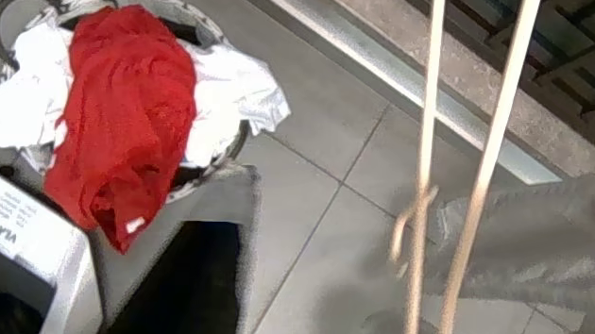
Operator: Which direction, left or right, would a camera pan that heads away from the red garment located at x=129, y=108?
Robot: right
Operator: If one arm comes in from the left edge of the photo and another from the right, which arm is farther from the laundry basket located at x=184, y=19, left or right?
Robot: right
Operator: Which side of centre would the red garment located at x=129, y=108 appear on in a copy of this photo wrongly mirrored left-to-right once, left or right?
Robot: right
